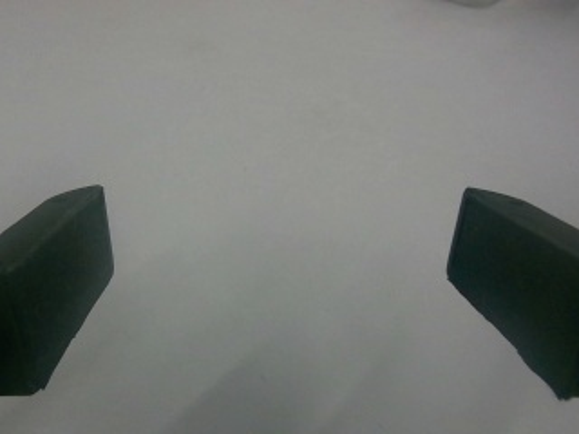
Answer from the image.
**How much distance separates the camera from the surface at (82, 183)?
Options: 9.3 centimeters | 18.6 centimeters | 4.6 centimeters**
18.6 centimeters

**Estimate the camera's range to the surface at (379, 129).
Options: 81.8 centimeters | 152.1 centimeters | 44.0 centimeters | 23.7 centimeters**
23.7 centimeters

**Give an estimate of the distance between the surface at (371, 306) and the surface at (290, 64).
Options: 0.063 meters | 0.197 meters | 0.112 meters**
0.197 meters

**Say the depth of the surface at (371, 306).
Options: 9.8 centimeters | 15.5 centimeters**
15.5 centimeters

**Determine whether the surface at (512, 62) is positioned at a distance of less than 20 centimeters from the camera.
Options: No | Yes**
No

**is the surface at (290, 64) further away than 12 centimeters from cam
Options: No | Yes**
Yes

